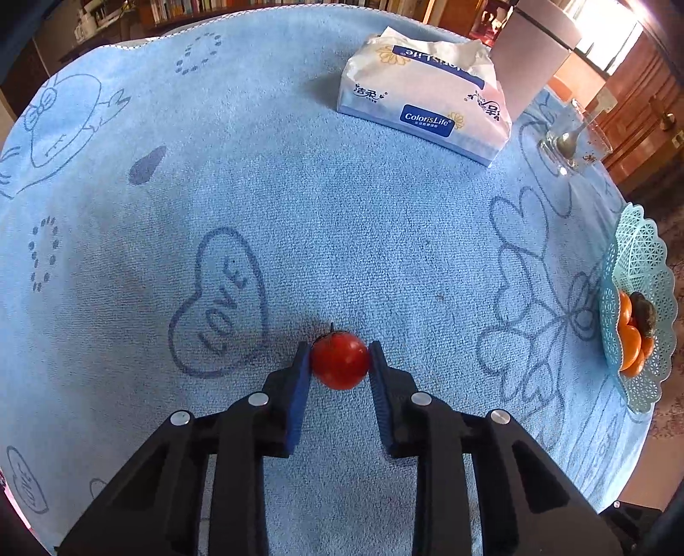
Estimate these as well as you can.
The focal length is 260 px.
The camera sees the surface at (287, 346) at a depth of 12.6 cm.
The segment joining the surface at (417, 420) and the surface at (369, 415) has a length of 5.7 cm.
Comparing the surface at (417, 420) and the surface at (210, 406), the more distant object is the surface at (210, 406).
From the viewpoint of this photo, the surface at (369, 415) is 12.2 cm away.
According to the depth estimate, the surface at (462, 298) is 14.2 cm from the camera.
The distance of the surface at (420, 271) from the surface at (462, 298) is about 3.0 cm.
